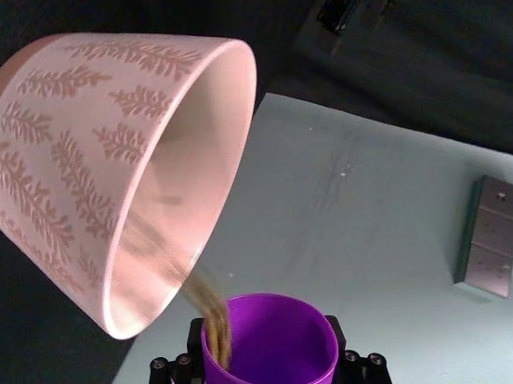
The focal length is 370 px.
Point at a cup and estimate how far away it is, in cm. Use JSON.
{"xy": [107, 138], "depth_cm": 10.6}
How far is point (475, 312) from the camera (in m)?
0.732
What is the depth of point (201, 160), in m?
0.221
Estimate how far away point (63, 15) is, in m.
0.152
